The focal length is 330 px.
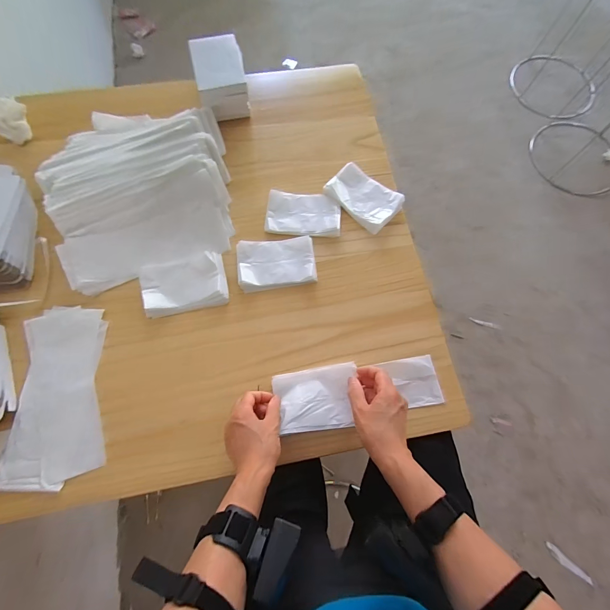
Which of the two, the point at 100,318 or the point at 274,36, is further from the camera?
the point at 274,36

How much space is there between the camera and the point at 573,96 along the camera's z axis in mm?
1156

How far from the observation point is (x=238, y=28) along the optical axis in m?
1.350

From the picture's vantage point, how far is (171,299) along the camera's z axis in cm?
53.4

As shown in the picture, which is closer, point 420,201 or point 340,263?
point 340,263

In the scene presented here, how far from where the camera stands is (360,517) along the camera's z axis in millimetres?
506

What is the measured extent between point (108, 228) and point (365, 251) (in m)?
0.422

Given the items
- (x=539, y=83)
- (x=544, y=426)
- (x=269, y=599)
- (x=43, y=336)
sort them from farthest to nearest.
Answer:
(x=539, y=83), (x=544, y=426), (x=43, y=336), (x=269, y=599)

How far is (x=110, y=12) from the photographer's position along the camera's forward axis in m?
1.274

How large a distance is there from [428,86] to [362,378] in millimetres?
1354

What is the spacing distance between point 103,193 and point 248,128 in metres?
0.293

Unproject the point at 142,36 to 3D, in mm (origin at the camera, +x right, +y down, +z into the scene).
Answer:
(-636, -1052, 1290)

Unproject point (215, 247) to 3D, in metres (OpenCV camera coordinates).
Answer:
(-0.150, -0.097, 0.556)

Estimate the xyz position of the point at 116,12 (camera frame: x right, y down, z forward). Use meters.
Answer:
(-0.737, -1.139, 1.285)

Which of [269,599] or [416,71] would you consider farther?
[416,71]

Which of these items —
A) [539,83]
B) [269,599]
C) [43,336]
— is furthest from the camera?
[539,83]

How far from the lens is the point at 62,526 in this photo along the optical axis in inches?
25.60

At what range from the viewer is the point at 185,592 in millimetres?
273

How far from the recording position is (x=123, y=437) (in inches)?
18.77

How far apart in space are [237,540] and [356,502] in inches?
10.32

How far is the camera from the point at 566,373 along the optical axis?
99.8 cm

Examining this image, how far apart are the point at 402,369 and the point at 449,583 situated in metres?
0.265

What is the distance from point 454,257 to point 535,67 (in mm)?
796
